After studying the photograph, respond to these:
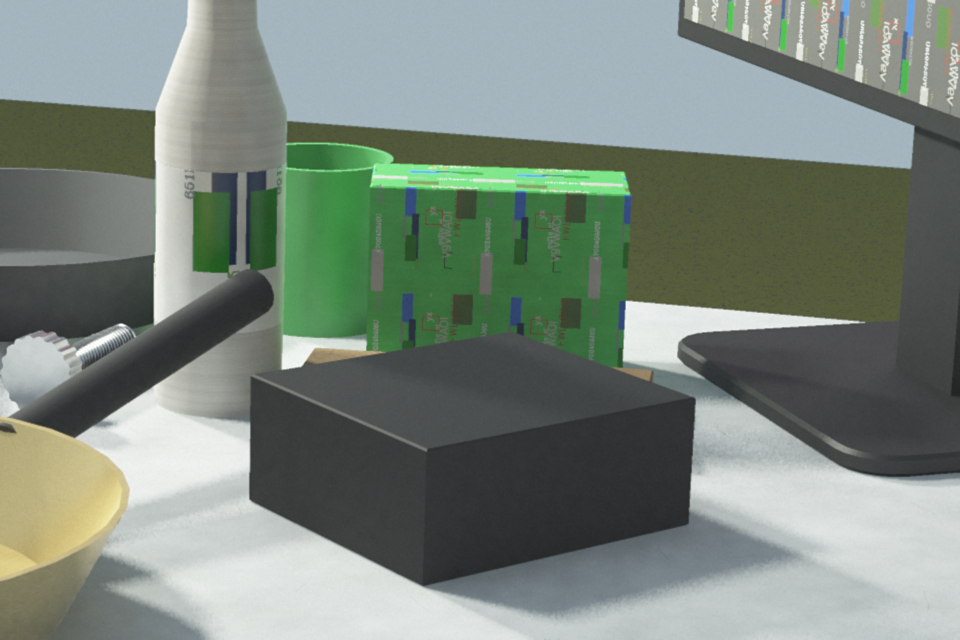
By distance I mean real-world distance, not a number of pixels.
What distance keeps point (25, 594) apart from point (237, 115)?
0.350 m

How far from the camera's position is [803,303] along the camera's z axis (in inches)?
176.88

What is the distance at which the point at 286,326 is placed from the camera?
1385mm

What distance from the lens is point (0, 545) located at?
1051 mm

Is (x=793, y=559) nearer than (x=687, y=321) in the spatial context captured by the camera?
Yes

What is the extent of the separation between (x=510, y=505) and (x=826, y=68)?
0.406 meters

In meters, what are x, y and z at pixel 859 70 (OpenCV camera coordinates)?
(0.188, -0.123, 1.333)

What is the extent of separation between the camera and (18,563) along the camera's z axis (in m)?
1.032

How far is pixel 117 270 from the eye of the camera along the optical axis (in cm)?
134.7

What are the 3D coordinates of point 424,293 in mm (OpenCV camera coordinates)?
(-27, -13, 1298)

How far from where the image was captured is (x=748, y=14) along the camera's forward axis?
1.449 m

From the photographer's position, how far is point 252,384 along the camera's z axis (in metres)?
1.112

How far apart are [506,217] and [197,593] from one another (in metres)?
0.332

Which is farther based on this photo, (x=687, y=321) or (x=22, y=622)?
(x=687, y=321)

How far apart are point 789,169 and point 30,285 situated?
14.334 feet

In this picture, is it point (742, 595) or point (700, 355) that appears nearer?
point (742, 595)

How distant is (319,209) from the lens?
136.7 cm
